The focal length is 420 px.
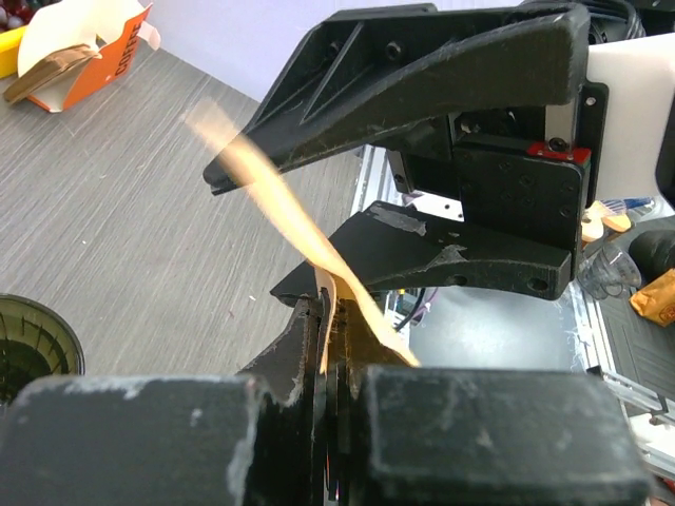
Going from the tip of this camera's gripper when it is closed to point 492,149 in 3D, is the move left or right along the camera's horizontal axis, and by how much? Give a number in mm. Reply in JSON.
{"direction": "right", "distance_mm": 61}

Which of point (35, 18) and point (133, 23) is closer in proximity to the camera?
point (35, 18)

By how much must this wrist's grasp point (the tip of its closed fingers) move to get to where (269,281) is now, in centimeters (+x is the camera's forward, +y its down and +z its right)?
(38.2, 1.6, -8.5)

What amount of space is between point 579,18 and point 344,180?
60.5 centimetres

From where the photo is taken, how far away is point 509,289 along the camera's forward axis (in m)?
0.175

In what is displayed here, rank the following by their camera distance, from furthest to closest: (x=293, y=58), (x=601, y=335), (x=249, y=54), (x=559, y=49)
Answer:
(x=601, y=335)
(x=249, y=54)
(x=293, y=58)
(x=559, y=49)

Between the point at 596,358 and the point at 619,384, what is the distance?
0.060m

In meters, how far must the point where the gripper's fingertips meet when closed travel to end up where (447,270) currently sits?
0.057

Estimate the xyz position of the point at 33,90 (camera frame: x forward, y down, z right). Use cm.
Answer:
(46.9, -18.9, -35.0)

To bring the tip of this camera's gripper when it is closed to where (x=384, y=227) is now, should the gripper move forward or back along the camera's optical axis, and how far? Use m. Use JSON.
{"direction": "forward", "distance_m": 0.050}

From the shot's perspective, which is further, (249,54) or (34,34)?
(249,54)

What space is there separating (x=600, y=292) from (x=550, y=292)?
84.4cm

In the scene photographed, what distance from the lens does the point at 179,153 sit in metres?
0.570

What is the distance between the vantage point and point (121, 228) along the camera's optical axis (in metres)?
0.476

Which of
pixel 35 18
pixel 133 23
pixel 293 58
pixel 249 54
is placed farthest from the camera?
pixel 249 54

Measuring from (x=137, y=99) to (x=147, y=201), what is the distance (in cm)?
18.0

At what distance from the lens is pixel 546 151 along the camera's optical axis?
0.144m

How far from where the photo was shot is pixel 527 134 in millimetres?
151

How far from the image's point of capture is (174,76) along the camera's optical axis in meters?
0.641

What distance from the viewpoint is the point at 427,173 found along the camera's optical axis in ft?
0.658

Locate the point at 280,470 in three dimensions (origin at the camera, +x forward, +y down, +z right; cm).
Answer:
(5.1, 2.7, -0.7)

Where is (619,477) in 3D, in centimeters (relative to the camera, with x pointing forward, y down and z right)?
(2.9, 1.6, 2.0)

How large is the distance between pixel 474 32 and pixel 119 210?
47.2 centimetres

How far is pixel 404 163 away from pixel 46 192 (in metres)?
0.440

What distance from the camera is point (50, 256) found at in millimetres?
424

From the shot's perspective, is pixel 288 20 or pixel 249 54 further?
pixel 249 54

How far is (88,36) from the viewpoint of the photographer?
48.8 centimetres
